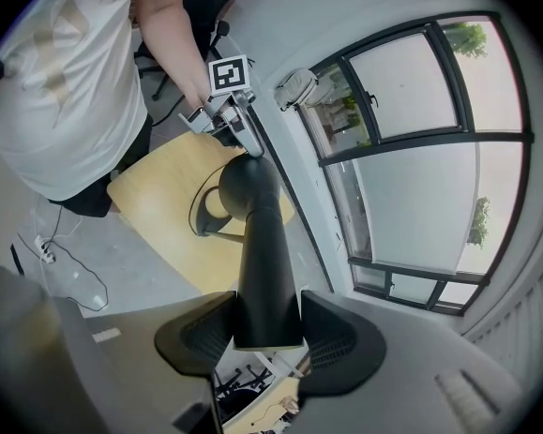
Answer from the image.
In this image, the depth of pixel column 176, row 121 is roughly 40.6 in.
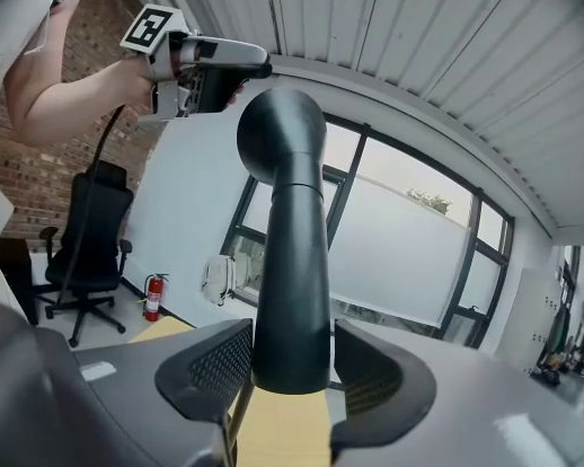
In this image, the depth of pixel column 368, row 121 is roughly 60.3 in.
